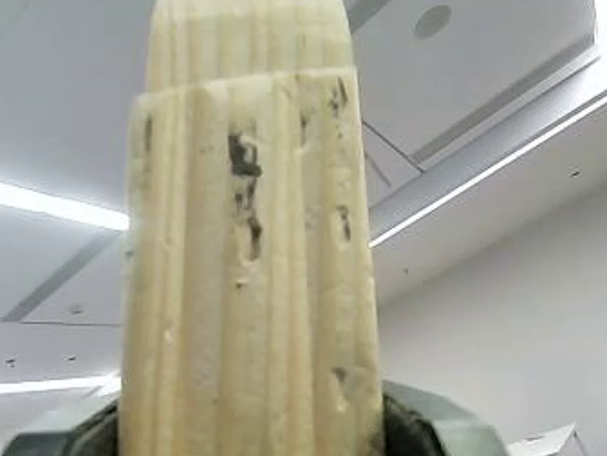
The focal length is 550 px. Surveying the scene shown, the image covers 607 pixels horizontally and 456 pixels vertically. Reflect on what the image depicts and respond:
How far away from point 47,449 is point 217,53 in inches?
2.92

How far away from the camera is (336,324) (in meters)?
0.082

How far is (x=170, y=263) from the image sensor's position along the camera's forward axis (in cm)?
8.5

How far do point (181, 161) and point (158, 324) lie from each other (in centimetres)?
2.8

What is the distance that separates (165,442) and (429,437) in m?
0.036

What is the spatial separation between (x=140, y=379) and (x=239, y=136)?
0.043 metres

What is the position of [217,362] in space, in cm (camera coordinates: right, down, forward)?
(-1.3, 2.0, 7.8)

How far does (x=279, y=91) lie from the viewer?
101 mm

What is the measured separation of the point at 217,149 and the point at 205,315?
1.13 inches

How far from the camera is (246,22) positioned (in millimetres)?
111

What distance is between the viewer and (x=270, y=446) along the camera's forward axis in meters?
0.072

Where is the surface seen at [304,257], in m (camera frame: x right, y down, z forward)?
(0.000, 0.005, 0.086)

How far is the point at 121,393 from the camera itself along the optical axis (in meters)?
0.078

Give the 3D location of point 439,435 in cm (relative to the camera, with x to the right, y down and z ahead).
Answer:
(1.7, 2.6, 6.6)

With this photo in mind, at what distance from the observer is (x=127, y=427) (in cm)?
7.4

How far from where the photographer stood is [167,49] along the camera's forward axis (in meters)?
0.109

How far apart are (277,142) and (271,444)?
4.9 centimetres

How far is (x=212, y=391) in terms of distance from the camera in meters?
0.076
